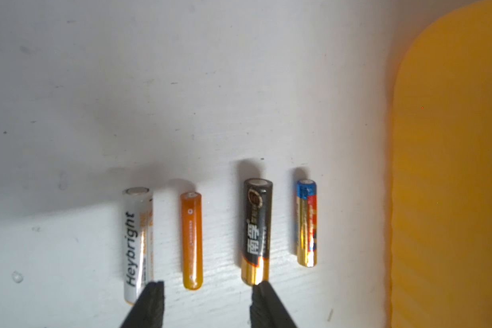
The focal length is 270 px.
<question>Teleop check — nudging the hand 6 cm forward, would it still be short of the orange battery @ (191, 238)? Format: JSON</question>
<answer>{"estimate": false}</answer>
